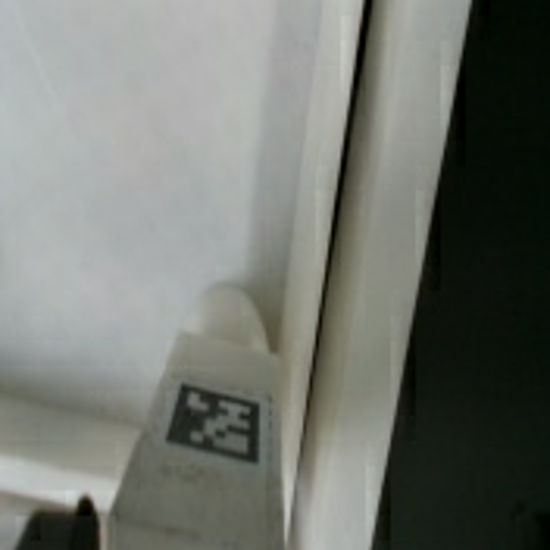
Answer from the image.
(1) Based on this photo, what's the distance between point x=170, y=120 and point x=351, y=114? I need it in m.
Solution: 0.062m
(2) Based on this photo, what's the distance between point x=279, y=351 and point x=473, y=270? I need it in m.
Solution: 0.080m
(3) Based on this photo, what's the distance between point x=117, y=382 and point x=135, y=429? I need it in m.
Solution: 0.012m
(4) Point x=351, y=114 closer than 0.2m to the lens? Yes or no?
Solution: Yes
(5) Depth to point x=117, y=382, please. I need it in m.
Solution: 0.175m
(6) Which is further into the scene, point x=170, y=120 or point x=473, y=270?
Solution: Point x=473, y=270
(7) Camera-to-point x=520, y=292 range? I need it in m.
Solution: 0.201m
